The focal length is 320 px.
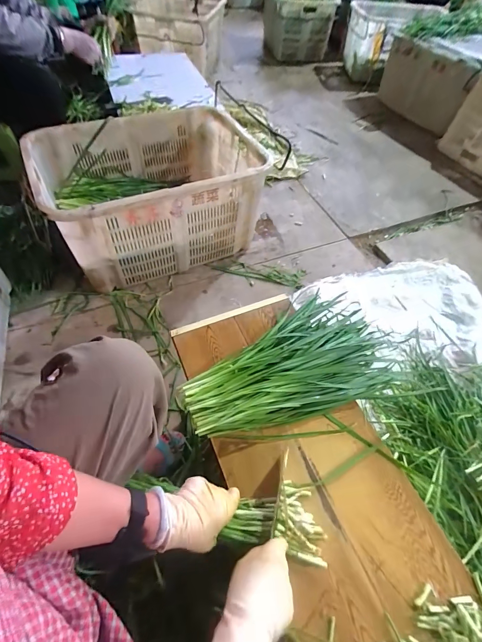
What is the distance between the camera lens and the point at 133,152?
1203 millimetres

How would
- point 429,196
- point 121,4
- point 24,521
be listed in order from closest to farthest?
point 24,521, point 121,4, point 429,196

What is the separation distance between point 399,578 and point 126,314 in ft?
3.09

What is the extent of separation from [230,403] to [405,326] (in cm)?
79.7

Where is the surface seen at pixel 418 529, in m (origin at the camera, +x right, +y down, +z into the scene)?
(0.297, 0.350, 0.540)

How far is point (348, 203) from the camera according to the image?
160.2 cm

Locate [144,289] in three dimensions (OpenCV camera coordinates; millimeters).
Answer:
(-338, -112, 1129)

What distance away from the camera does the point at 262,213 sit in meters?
1.48

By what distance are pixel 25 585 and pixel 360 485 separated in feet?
1.65

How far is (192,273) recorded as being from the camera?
121.6cm

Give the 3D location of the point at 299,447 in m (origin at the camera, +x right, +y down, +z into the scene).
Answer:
(0.110, 0.238, 0.608)

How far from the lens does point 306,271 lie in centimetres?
124.6

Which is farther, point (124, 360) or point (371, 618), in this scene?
point (371, 618)

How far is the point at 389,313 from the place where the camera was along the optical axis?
115.6cm

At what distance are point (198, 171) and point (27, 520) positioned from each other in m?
1.33

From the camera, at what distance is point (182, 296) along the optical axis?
114.2 centimetres

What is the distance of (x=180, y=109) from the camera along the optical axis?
1187 millimetres

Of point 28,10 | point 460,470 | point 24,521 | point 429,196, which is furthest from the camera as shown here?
point 429,196

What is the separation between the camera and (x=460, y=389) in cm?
94.0

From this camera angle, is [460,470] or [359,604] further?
[460,470]

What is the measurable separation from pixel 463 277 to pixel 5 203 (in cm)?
192.4

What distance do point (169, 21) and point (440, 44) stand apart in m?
1.57

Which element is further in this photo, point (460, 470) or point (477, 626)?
point (460, 470)
